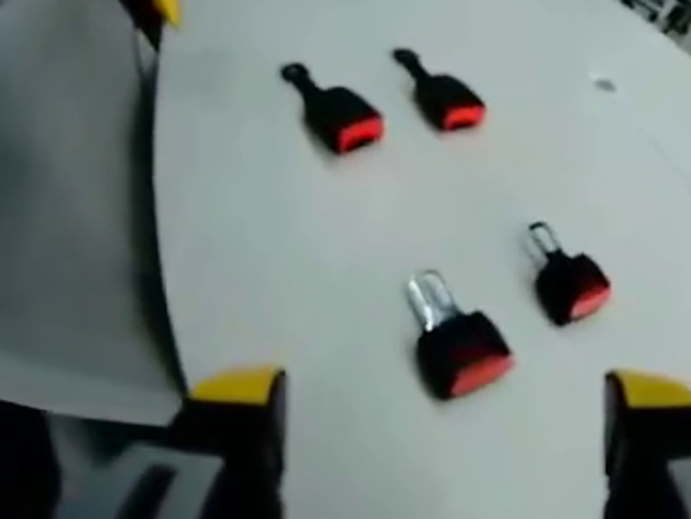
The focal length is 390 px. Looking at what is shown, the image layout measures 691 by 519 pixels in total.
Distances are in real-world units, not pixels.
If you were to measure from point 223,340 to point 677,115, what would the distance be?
73.5 cm

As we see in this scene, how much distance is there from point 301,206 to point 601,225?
0.28 meters

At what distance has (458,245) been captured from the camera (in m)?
0.30

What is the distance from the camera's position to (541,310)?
0.891ft

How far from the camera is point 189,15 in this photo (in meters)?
0.48

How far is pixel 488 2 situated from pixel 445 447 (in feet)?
2.40

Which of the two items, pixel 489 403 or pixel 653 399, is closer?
pixel 653 399

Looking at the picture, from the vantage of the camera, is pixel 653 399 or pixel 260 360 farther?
pixel 260 360

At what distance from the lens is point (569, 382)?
0.24m

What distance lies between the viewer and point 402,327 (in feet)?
0.86

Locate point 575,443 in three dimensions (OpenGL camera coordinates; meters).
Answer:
(0.150, -0.135, -0.217)

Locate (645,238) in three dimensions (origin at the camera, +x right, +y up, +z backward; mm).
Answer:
(301, 13, -312)

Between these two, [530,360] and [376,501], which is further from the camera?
[530,360]

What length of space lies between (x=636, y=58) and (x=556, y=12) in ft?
0.67

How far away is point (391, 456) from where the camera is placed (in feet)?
0.72

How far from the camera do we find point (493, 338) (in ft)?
0.74

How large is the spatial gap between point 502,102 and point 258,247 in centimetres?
32.5

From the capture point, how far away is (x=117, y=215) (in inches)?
11.76

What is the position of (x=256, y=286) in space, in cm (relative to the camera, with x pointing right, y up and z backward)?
(-6.3, -2.0, -27.3)

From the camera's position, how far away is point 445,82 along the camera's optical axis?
0.36 m

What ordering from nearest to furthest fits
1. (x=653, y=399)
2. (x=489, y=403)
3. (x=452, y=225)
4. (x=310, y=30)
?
(x=653, y=399), (x=489, y=403), (x=452, y=225), (x=310, y=30)

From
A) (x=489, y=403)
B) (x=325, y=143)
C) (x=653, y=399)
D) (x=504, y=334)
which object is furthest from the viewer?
(x=325, y=143)

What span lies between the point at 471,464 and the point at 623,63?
728 mm
